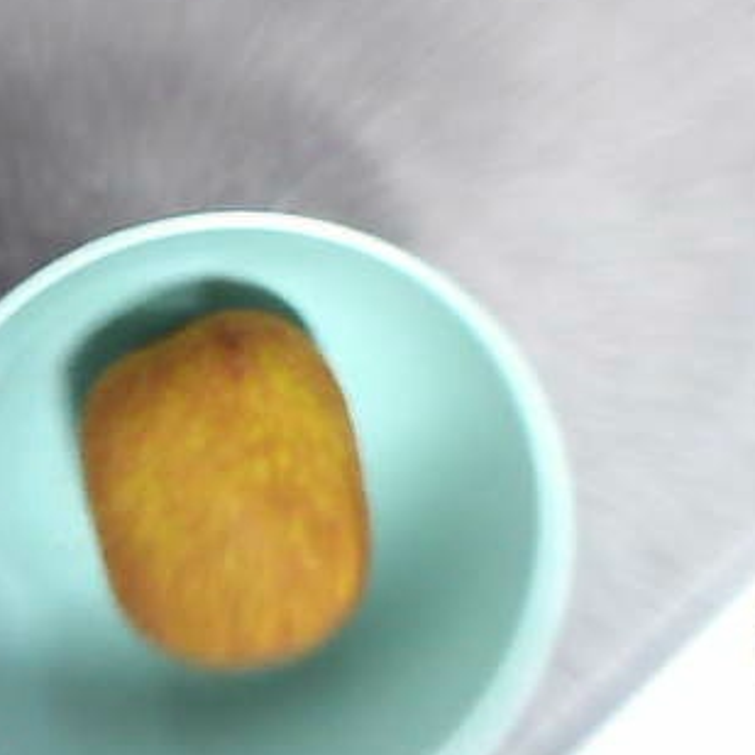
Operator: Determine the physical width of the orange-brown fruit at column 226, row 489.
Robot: About 52 mm.
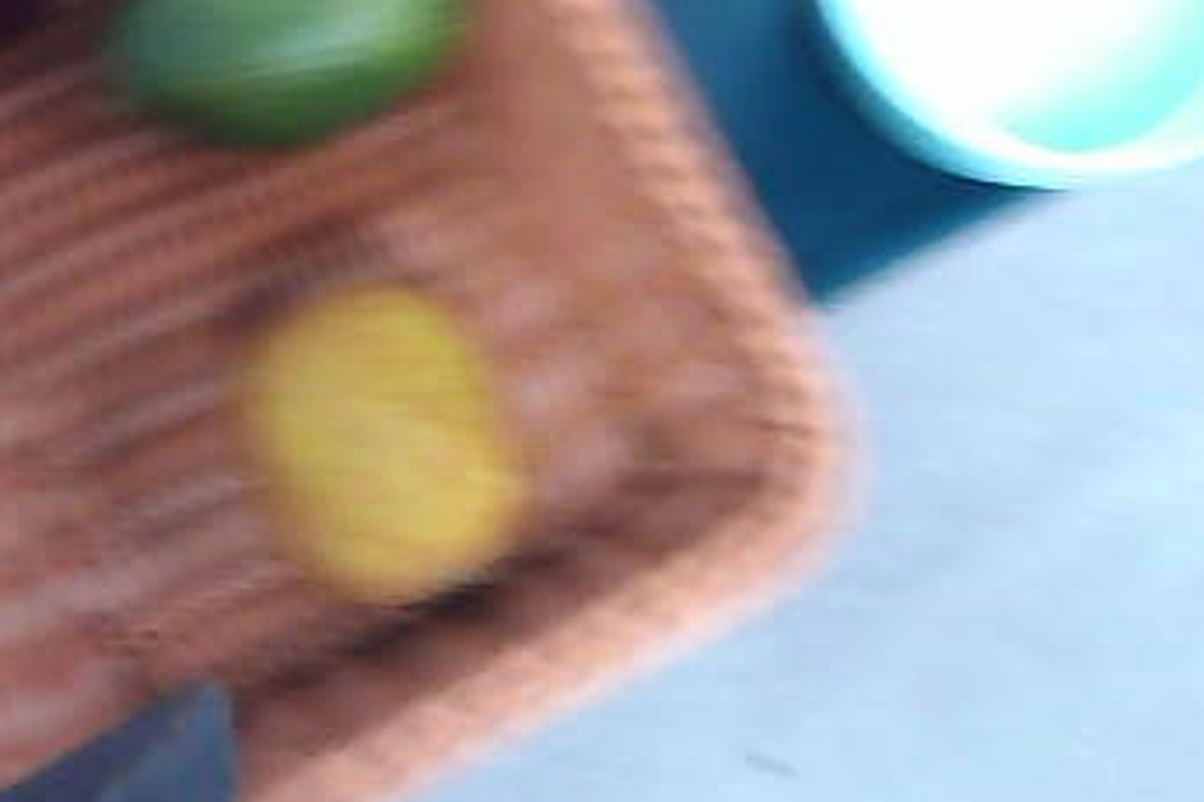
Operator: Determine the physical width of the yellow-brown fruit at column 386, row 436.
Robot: About 52 mm.
